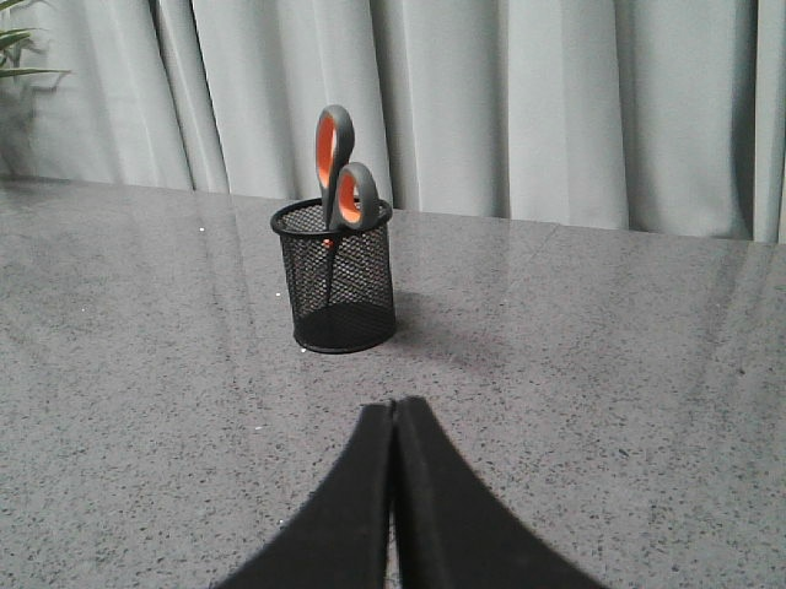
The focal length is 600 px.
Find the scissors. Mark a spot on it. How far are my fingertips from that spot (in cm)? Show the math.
Where the fingertips would meet: at (401, 444), depth ≈ 11.7 cm
Scissors: at (350, 199), depth ≈ 37.8 cm
Ahead = object depth − fingertip depth = 37.8 − 11.7 = 26.1 cm
Right of the fingertips ≈ -3.0 cm
Down from the fingertips ≈ -8.4 cm
Total distance = √(ahead² + right² + down²) = √(26.1² + (-3.0)² + (-8.4)²) = 27.6 cm
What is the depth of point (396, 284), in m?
0.553
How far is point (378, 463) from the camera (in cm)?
8.8
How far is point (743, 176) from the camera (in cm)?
59.5
